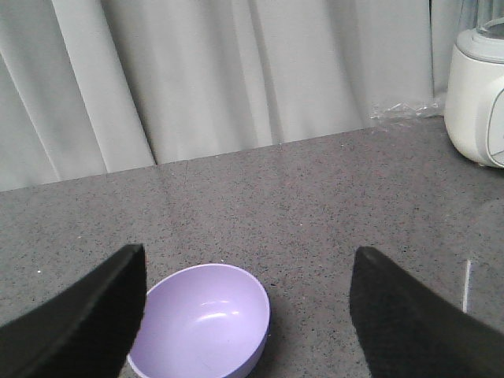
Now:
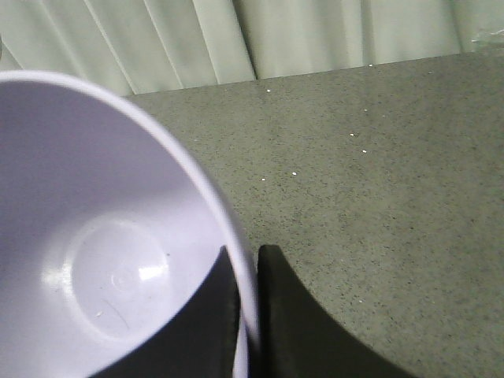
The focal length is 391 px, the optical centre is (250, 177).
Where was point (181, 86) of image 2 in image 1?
[58, 178]
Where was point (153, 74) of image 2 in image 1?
[19, 165]
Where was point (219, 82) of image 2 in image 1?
[109, 170]
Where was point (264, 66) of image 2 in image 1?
[165, 149]
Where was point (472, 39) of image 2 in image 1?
[370, 116]
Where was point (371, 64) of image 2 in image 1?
[281, 143]
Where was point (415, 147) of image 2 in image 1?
[355, 214]
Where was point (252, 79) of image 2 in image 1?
[151, 164]
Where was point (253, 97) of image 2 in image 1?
[154, 182]
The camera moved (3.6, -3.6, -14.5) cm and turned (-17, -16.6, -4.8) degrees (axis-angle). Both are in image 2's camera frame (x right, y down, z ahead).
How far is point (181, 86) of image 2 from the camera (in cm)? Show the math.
Match in image 1: (58, 178)
Lens distortion: small
Without the rotation = (58, 178) rotated by (17, 16.6, 4.8) degrees = (184, 52)
Parallax in y = 52 − 86 = -34 px
Pixels from centre = 52 − 177 = -125 px
Depth = (focal length × move down − pixels from centre × move ahead) / parallax = (391 × (-3.6) − (-125) × (-14.5)) / (-34) = (-1407.6 − 1812.5) / (-34) = -3220.1 / (-34) = 94.7 cm
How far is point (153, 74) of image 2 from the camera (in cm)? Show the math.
Match in image 1: (19, 165)
Lens distortion: small
Without the rotation = (19, 165) rotated by (17, 16.6, 4.8) degrees = (151, 38)
Parallax in y = 38 − 74 = -36 px
Pixels from centre = 38 − 177 = -139 px
Depth = (focal length × move down − pixels from centre × move ahead) / parallax = (391 × (-3.6) − (-139) × (-14.5)) / (-36) = (-1407.6 − 2015.5) / (-36) = -3423.1 / (-36) = 95.1 cm
